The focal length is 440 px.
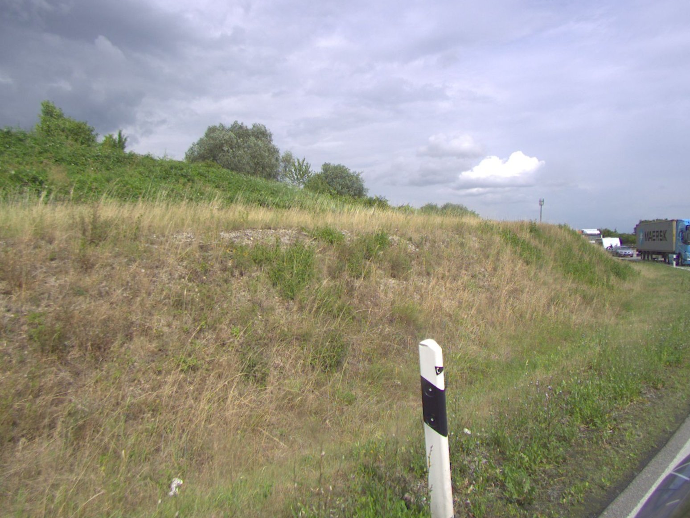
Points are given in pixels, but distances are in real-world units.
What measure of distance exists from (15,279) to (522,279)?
11616 millimetres

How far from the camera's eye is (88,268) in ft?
19.1

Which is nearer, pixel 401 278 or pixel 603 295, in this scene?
pixel 401 278

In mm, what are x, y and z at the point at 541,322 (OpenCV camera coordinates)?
(4539, 1399, 10406)

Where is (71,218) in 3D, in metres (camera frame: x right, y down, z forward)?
(-4.10, -0.58, 6.49)

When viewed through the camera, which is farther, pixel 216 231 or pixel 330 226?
pixel 330 226

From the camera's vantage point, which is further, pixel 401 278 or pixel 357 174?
pixel 357 174

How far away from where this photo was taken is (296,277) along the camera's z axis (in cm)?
736

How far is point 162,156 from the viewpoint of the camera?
23.7m

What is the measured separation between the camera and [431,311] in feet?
28.6

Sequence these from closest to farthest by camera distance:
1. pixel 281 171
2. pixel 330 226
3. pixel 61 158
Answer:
pixel 330 226, pixel 61 158, pixel 281 171

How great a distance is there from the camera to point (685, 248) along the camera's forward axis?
38304mm

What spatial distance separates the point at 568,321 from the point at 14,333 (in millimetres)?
11025

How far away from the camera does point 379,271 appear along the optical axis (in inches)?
353

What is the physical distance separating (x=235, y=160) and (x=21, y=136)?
1812 inches

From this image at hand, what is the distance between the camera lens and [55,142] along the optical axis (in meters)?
19.2

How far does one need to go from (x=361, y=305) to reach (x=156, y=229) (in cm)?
374

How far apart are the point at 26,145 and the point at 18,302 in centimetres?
1628

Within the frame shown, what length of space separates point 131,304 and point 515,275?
35.1ft

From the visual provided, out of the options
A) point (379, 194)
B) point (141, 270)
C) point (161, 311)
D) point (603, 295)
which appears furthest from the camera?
point (379, 194)

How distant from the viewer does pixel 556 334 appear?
9559 mm

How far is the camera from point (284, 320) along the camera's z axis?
646 cm

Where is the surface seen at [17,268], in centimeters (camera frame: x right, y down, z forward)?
(-394, 12, 519)
